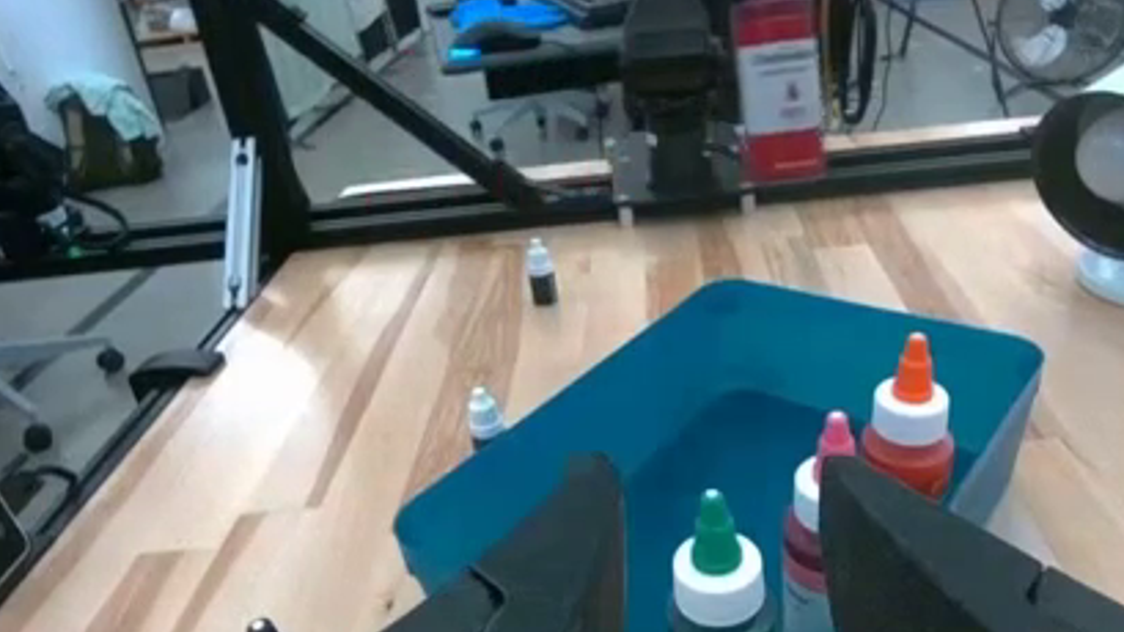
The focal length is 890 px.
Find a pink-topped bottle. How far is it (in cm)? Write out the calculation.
Location: (773, 15)
Edge pixels: (735, 33), (814, 26)
Size in the image = √((814 − 735)² + (33 − 26)²) = 79 px
Real size ≈ 3.3 cm
Depth = focal length × real size ÷ size in the image = 890 × 3.3 ÷ 79 = 37.2 cm
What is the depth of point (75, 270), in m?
0.832
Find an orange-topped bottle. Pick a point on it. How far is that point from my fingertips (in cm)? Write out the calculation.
Where the fingertips would meet: at (724, 488), depth ≈ 10.9 cm
Orange-topped bottle: at (905, 441), depth ≈ 32.9 cm
Forward = object depth − fingertip depth = 32.9 − 10.9 = 22.0 cm
Right of the fingertips ≈ 8.8 cm
Down from the fingertips ≈ 2.0 cm
Straight-line distance = √(forward² + right² + down²) = √(22.0² + 8.8² + 2.0²) = 23.8 cm
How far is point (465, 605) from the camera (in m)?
0.068
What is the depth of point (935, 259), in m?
0.666
